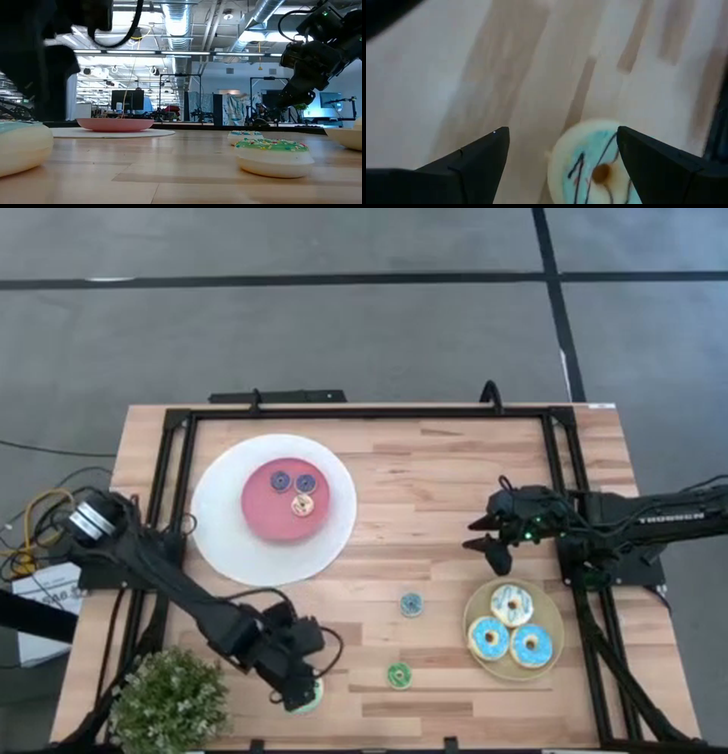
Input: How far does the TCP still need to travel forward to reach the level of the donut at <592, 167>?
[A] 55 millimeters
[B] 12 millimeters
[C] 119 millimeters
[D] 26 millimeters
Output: [B]
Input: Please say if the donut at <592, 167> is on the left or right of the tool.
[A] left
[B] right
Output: [B]
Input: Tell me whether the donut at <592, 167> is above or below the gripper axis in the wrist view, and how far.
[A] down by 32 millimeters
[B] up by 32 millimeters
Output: [A]
